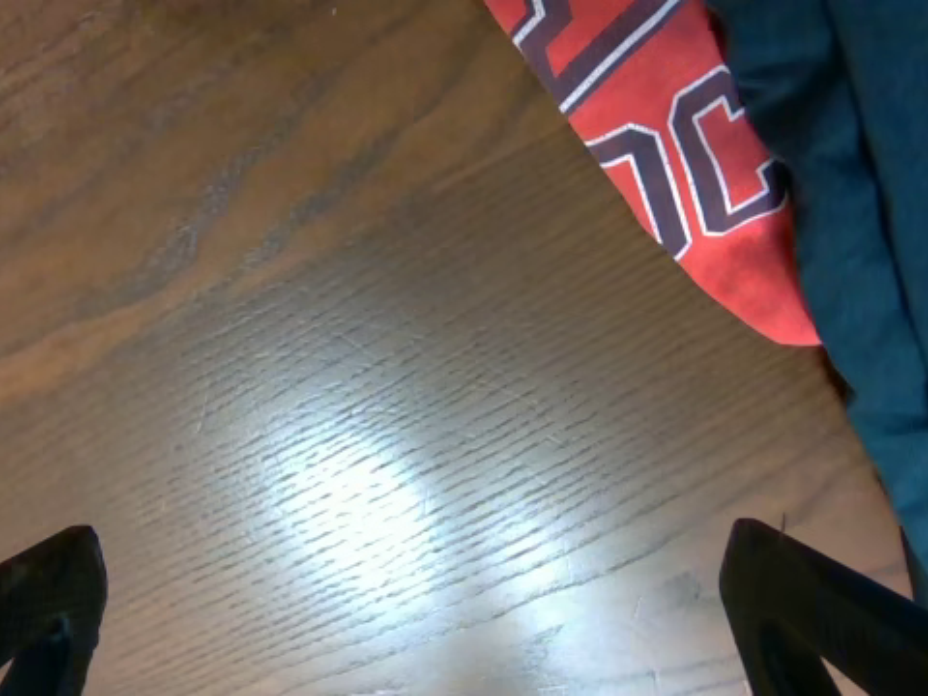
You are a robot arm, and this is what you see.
Operator: How does the arm need to move the fingertips, in the gripper frame, to reach the red T-shirt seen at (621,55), in meters?
Robot: right: 0.060 m, then up: 0.073 m, then forward: 0.125 m
Operator: How does the arm need to move the fingertips, in the gripper frame, to reach the navy garment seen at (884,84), in meters?
Robot: right: 0.119 m, then up: 0.066 m, then forward: 0.098 m
